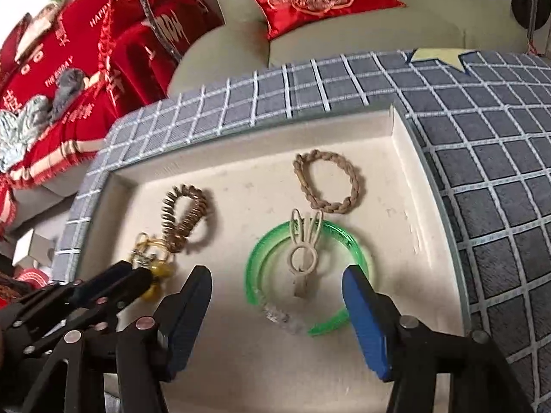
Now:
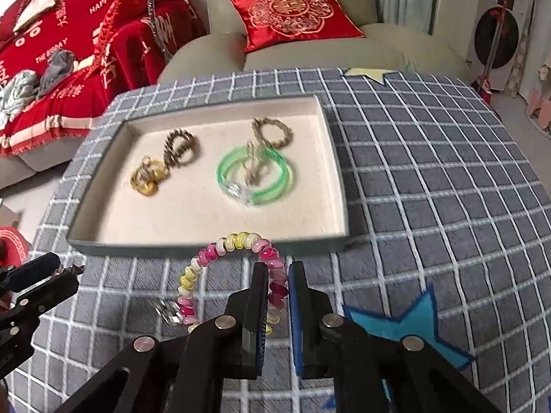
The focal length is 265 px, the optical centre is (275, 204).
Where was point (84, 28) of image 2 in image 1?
[88, 42]
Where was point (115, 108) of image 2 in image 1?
[110, 142]
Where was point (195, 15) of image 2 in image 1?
[206, 7]
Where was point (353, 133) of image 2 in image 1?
[454, 166]
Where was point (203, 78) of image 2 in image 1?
[215, 85]
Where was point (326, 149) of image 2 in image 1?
[426, 215]
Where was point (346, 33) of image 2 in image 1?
[382, 3]
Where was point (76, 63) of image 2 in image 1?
[86, 79]
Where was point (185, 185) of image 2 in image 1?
hidden
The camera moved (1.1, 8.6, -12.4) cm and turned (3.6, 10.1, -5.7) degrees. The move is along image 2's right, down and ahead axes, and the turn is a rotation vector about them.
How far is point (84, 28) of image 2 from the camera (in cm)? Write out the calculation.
Same point in image 1: (88, 42)
Lens distortion: too large to triangulate
Depth ≈ 95.3 cm
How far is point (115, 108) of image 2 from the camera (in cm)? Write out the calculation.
Same point in image 1: (110, 142)
Lens distortion: too large to triangulate
Depth ≈ 43.0 cm
